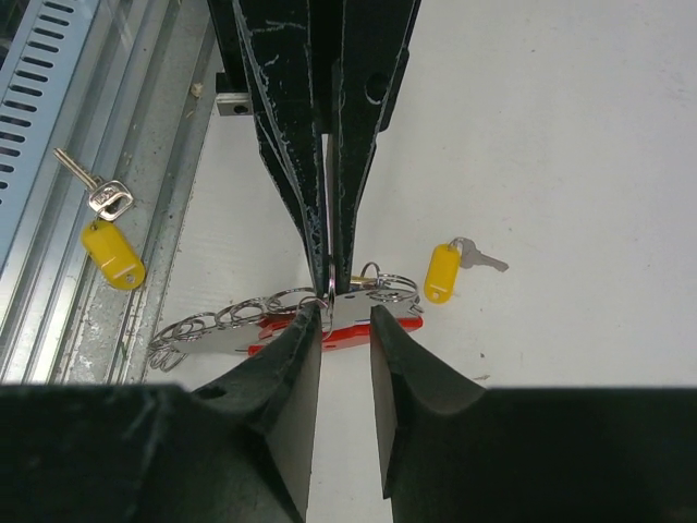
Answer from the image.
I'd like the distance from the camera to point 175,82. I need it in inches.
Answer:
11.8 in
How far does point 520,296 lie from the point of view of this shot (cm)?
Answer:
34.7 cm
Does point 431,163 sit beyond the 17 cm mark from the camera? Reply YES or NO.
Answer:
YES
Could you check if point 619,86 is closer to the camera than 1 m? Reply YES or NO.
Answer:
YES
